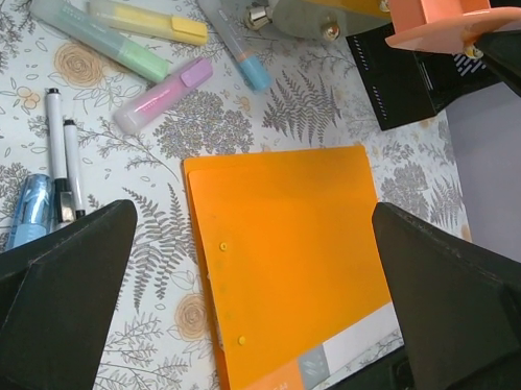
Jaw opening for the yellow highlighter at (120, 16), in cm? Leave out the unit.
2

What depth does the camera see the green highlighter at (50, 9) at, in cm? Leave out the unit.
32

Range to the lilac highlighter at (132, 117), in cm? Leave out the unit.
35

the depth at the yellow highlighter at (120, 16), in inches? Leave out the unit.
14

